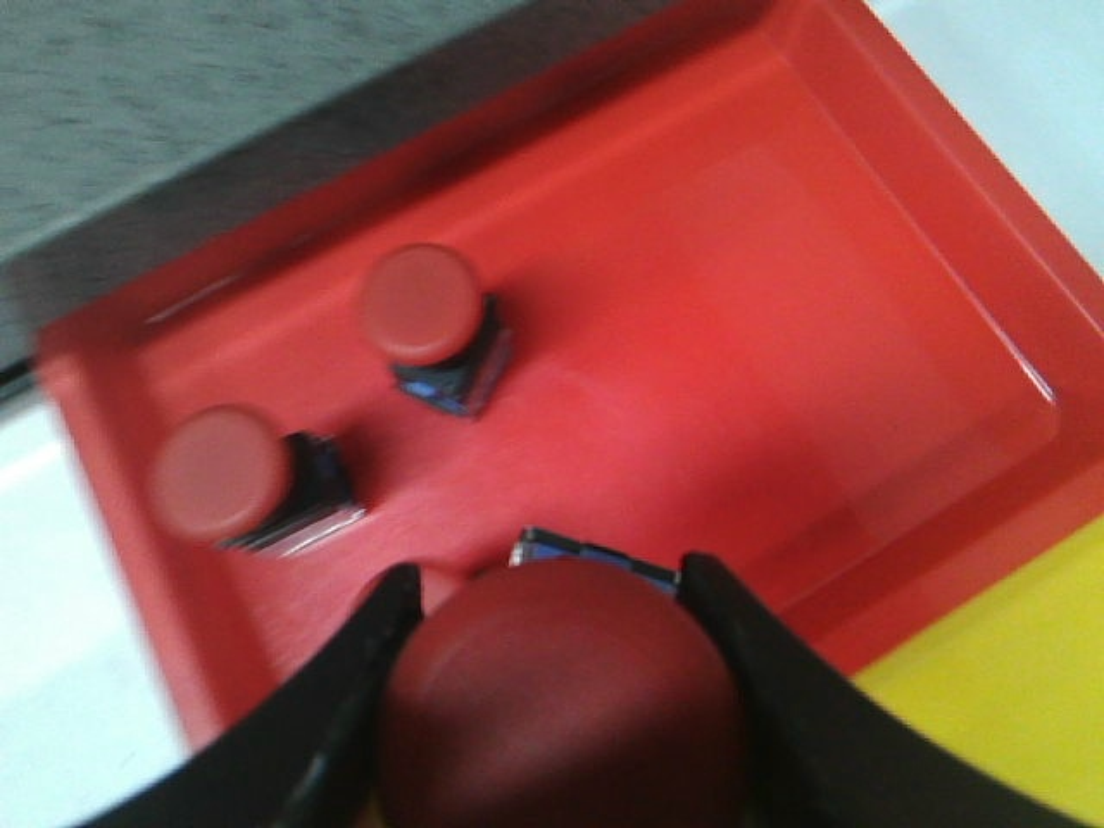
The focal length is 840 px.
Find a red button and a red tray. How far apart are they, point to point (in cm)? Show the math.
Red button: pixel (423, 301), depth ≈ 25.3 cm
Red tray: pixel (811, 357), depth ≈ 31.4 cm
Offset across the image ≈ 13.5 cm
Depth offset = 31.4 − 25.3 = 6.1 cm
Total distance = √(offset across the image² + depth offset²) = √(13.5² + 6.1²) = 14.8 cm
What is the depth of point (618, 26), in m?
0.301
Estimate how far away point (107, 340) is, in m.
0.314
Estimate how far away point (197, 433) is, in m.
0.244
